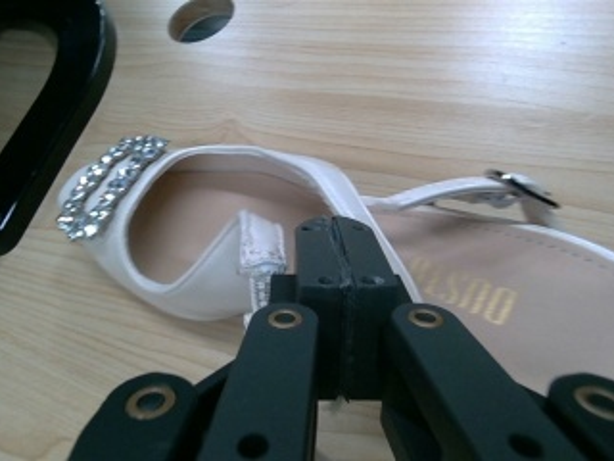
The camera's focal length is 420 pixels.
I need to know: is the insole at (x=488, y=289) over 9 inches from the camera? No
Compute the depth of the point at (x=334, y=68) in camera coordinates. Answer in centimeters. ~23.6 centimeters
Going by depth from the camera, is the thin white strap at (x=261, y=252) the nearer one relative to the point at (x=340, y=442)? Yes
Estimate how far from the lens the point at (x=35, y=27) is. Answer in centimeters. ~33.0 centimeters
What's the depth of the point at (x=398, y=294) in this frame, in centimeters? ~8.2 centimeters
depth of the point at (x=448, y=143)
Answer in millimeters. ~198 millimeters
